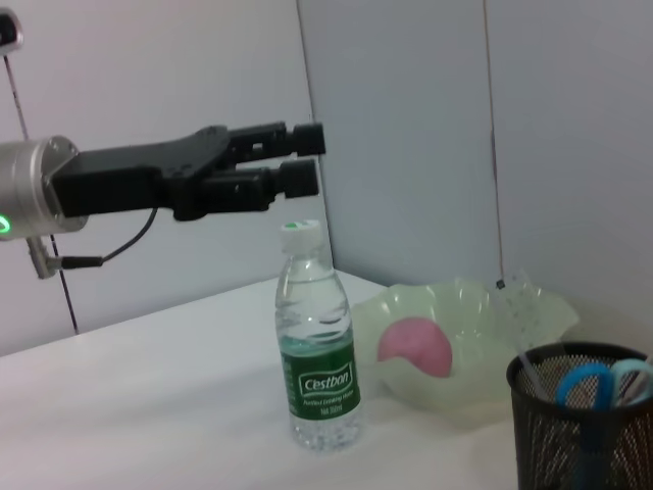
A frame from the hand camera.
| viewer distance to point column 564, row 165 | 0.567 m |
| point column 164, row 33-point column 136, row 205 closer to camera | point column 136, row 205 |
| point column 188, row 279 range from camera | 0.911 m |
